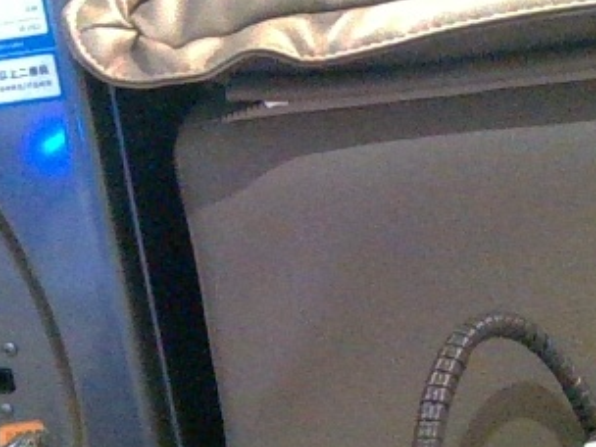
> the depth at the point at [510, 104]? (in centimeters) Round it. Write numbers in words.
Thirty-six centimetres.
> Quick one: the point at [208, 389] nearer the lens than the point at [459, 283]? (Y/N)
N.
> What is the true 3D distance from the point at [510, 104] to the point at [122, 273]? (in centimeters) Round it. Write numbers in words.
Twenty-one centimetres.
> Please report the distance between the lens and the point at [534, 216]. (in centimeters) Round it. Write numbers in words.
Thirty-seven centimetres.
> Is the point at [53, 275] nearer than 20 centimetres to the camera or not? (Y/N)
N.
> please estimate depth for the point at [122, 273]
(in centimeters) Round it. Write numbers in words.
Forty centimetres.
